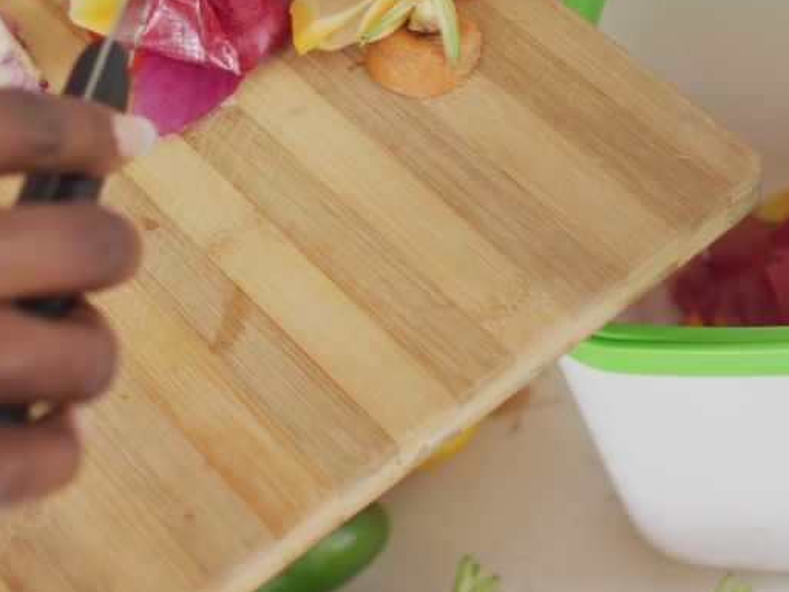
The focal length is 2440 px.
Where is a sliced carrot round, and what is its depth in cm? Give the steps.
Location: (423, 62)
Opposite edges: (366, 71), (480, 51)
Span in pixels = √((480 - 366)² + (71 - 51)²) = 116 px
Physical span ≈ 4.2 cm
Depth = focal length × physical span / span in pixels = 2440 × 4.2 / 116 = 88.3 cm
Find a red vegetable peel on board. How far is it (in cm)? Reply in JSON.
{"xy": [209, 34], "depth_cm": 87.5}
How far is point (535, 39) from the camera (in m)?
0.891
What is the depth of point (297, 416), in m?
0.820
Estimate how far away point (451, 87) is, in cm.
88.2
